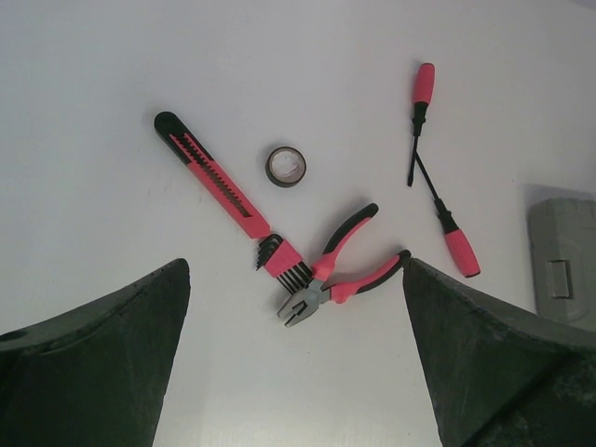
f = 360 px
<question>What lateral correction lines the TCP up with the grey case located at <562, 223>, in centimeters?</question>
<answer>right by 31.9 cm</answer>
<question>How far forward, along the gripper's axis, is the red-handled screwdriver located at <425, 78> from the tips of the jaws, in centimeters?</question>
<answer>roughly 34.3 cm</answer>
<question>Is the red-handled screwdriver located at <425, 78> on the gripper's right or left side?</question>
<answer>right</answer>
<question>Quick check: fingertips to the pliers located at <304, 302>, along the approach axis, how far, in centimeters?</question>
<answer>roughly 8.6 cm</answer>
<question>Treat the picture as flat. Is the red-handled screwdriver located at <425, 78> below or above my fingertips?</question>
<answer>above</answer>
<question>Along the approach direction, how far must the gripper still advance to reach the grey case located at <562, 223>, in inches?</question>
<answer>roughly 7.6 in</answer>
